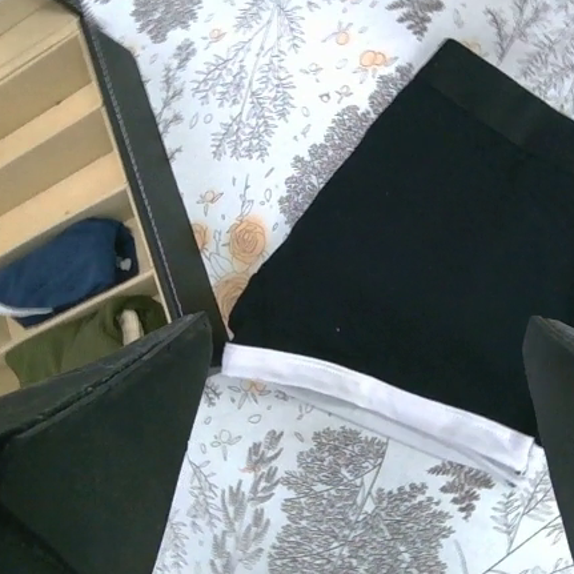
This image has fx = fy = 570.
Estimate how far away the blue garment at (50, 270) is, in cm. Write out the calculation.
Real size ≈ 4.3 cm
Edges: (39, 248), (69, 308)
Size in pixels = √((69 - 39)² + (308 - 248)²) = 67 px
Distance = focal length · real size / size in pixels = 570 · 4.3 / 67 = 36.6 cm
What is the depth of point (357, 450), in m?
0.340
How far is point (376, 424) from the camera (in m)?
0.337
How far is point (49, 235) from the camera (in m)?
0.371
